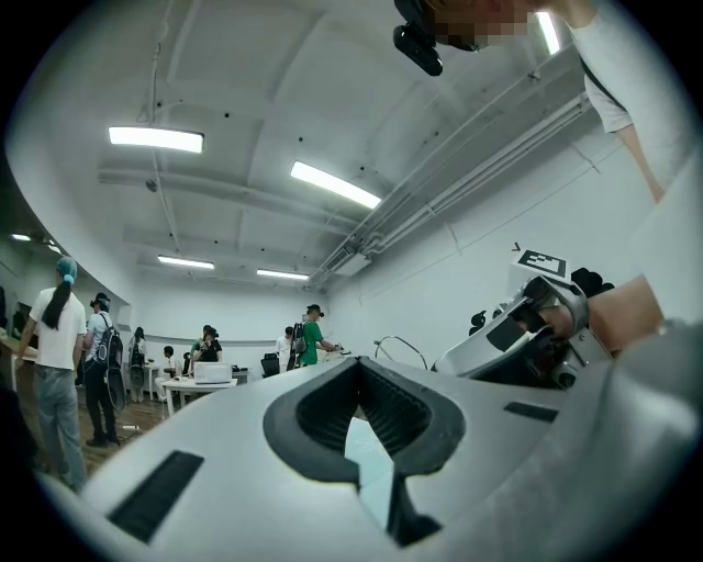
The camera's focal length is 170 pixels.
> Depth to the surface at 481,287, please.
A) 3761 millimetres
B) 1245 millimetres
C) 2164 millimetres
C
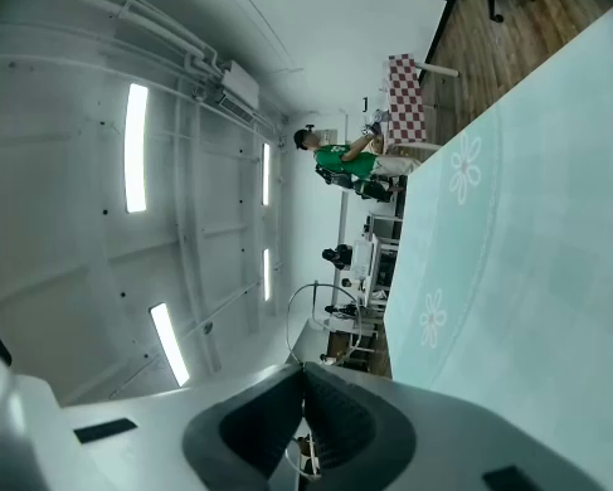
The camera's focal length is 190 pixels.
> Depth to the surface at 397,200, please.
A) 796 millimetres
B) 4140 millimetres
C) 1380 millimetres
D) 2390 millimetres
B
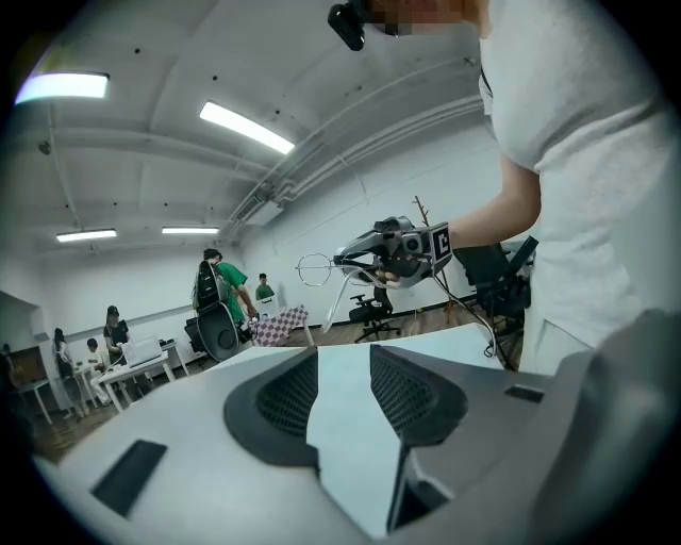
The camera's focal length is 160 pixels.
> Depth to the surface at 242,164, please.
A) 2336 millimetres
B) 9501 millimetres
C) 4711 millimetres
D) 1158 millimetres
A
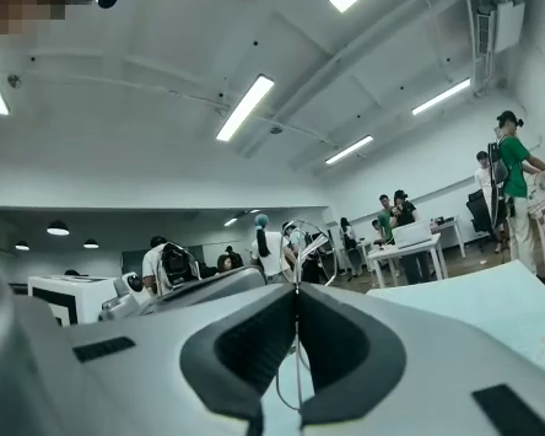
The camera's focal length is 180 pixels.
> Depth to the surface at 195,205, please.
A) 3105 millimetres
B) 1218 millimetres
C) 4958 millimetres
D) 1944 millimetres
A
